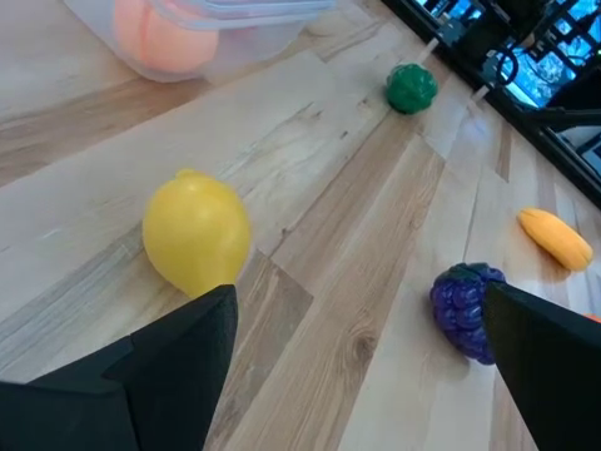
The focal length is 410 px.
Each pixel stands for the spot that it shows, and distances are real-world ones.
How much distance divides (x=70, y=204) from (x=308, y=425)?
0.138m

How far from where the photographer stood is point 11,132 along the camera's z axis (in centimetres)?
17.9

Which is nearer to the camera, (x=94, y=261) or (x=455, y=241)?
(x=94, y=261)

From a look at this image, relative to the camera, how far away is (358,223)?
27.5cm

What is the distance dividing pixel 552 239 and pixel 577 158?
0.358 meters

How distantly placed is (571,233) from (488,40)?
0.352m

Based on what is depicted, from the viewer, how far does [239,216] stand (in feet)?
0.563

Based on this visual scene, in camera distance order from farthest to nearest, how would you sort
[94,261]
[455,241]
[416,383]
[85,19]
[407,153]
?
1. [407,153]
2. [455,241]
3. [85,19]
4. [416,383]
5. [94,261]

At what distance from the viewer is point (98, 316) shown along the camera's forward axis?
15.6cm

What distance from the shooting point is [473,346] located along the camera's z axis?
0.237 m

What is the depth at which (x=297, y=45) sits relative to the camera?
1.235 feet

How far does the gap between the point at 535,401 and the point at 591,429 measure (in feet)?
0.051

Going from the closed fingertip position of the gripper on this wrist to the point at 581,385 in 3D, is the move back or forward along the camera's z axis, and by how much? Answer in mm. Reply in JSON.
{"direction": "back", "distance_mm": 42}

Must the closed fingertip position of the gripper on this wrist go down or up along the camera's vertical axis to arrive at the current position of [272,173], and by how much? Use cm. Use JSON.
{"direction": "up", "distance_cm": 5.3}

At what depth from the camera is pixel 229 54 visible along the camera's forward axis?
0.267 meters

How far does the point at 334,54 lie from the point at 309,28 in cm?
3.9

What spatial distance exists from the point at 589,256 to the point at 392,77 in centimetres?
27.7

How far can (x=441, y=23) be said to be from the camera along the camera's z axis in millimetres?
662

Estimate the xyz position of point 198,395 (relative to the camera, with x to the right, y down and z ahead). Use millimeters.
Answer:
(-21, 35, 83)

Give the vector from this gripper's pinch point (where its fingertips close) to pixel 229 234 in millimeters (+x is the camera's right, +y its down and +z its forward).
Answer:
(-43, -16, 54)

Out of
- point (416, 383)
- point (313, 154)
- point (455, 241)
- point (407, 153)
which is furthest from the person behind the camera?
point (407, 153)

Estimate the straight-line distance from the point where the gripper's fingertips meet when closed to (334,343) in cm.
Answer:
10.6

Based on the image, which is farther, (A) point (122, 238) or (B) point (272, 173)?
(B) point (272, 173)

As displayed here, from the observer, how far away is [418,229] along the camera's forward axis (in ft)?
1.024

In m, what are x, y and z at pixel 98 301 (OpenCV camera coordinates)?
(-0.078, 0.029, 0.159)

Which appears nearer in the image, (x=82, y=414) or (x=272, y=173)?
(x=82, y=414)

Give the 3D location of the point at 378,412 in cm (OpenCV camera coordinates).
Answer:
(3.9, 9.2, 19.7)
